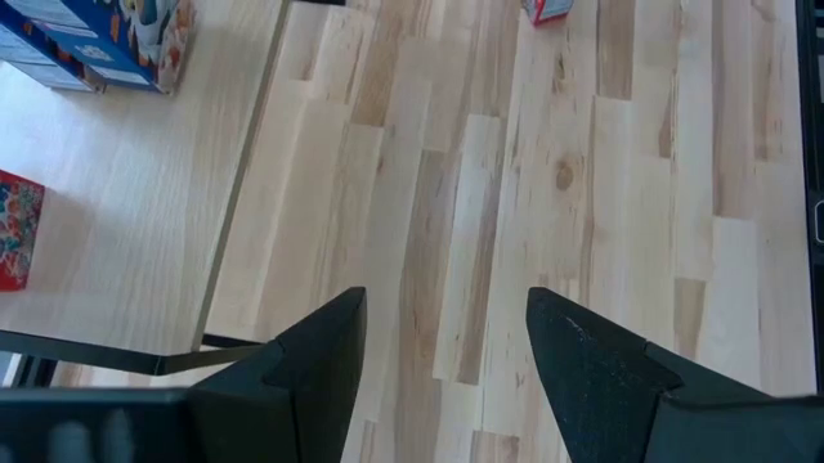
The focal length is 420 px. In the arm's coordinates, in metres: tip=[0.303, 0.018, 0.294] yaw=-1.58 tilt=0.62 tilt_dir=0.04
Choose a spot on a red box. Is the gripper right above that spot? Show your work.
Red box: pixel (21, 192)
Spot straight below the gripper: (437, 339)
Gap right in the image ≈ -0.272 m
Gap up in the image ≈ 0.088 m
Image right, in the arm's axes = (cos(yaw), sin(yaw)) = (cos(-1.58), sin(-1.58)) = (-0.009, -1.000)
Image up, in the arm's axes = (-sin(yaw), cos(yaw)) = (1.000, -0.009)
Move = gap right · image right + gap up · image up = -0.272 · (-0.009, -1.000) + 0.088 · (1.000, -0.009) = (0.090, 0.271) m
New position = tip + move = (0.303, 0.018) + (0.090, 0.271) = (0.393, 0.289) m
Distance to move = √(0.090² + 0.271²) = 0.286 m
Lined up (within 0.02 m)? 0.286 ≥ 0.02, so no
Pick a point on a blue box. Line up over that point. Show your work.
Blue box: pixel (124, 36)
Spot straight below the gripper: (437, 339)
Gap right in the image ≈ -0.189 m
Gap up in the image ≈ 0.171 m
Image right, in the arm's axes = (cos(yaw), sin(yaw)) = (cos(-1.58), sin(-1.58)) = (-0.009, -1.000)
Image up, in the arm's axes = (-sin(yaw), cos(yaw)) = (1.000, -0.009)
Move = gap right · image right + gap up · image up = -0.189 · (-0.009, -1.000) + 0.171 · (1.000, -0.009) = (0.173, 0.187) m
New position = tip + move = (0.303, 0.018) + (0.173, 0.187) = (0.476, 0.205) m
Distance to move = √(0.173² + 0.187²) = 0.255 m
Already lined up (within 0.02 m)? 0.255 ≥ 0.02, so no
